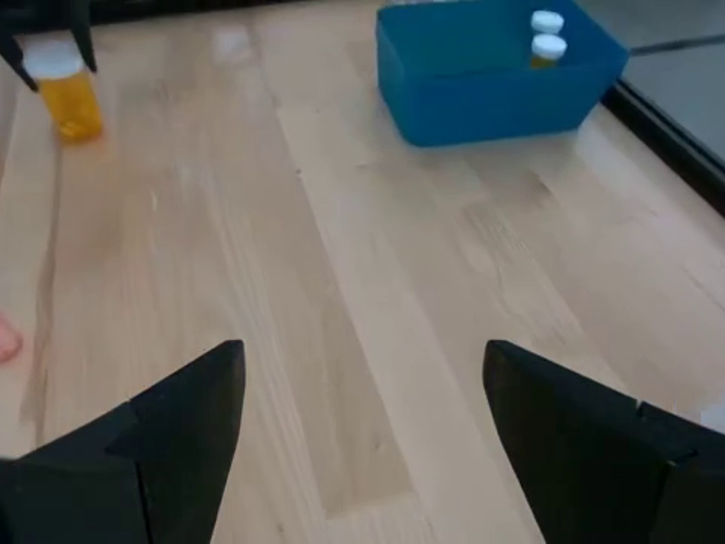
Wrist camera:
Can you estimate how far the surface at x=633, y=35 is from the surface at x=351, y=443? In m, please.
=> 2.681
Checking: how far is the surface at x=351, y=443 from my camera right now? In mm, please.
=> 264
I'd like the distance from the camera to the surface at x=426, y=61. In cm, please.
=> 48.1
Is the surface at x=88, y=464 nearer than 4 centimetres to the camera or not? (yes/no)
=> No
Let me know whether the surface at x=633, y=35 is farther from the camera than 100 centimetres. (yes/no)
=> Yes
